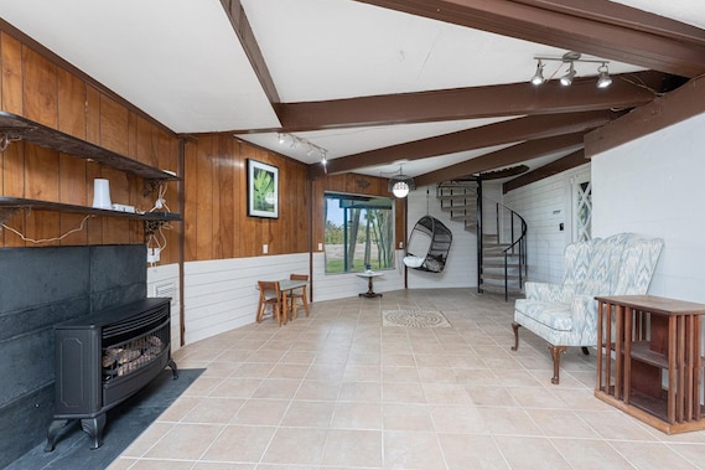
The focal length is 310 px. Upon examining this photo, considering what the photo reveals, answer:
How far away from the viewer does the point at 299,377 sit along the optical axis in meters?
2.74

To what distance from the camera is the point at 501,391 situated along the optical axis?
2.45 meters

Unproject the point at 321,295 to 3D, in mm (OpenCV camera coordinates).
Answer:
(-579, 1155, 5940)

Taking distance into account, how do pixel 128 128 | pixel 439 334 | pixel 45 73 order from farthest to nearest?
pixel 439 334, pixel 128 128, pixel 45 73

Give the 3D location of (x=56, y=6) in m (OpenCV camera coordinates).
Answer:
(-1.45, -1.12, 1.56)

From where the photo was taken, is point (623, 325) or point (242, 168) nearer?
point (623, 325)

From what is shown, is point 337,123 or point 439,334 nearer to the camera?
point 337,123

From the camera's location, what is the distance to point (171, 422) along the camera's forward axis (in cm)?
212

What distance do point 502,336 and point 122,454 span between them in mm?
3713

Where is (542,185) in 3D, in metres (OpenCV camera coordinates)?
(3.60, -0.94, 5.86)

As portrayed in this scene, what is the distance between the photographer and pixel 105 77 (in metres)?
2.25

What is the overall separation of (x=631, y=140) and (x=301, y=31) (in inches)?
120

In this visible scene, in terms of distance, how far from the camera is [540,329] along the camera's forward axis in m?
2.78

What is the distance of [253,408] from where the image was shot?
7.39 feet

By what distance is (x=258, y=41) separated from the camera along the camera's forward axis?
6.75ft

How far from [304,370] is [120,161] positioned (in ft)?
7.40

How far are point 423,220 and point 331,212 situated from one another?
2341mm

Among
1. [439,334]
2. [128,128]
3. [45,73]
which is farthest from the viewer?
[439,334]

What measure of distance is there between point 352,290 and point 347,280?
0.81ft

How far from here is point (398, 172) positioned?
21.4 ft

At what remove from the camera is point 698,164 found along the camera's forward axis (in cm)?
222

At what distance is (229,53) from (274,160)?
3061mm
